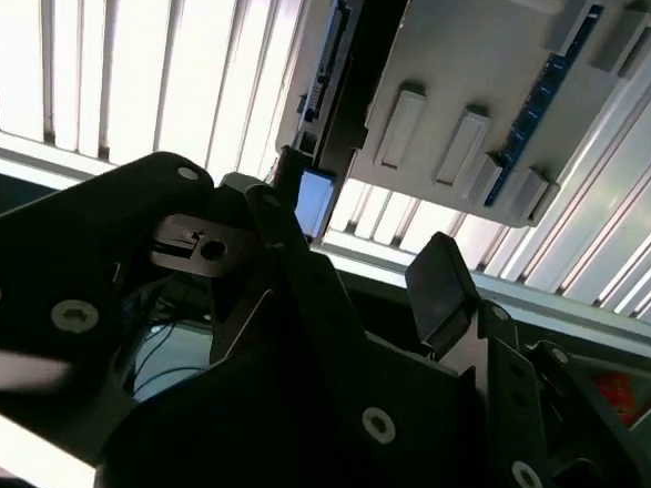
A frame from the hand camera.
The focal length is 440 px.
1. What depth would a depth sensor at the camera report for the holder at 478,80?
28.6 cm
2. Distance from camera: which is greater, point 13,406 or point 575,366?
point 575,366
3. Give the range difference of point 261,69 relative to point 17,437.
23.5 cm
4. From the holder at 478,80, how far is point 575,366?
22.7 cm
5. i need the depth for point 47,322
6.2 cm
6. Depth of point 649,487 from the viewer?
8.3 cm
7. So how far is point 17,437 from point 42,243?
3.0 cm
8. Let me know the depth of point 42,243.
7.3 cm
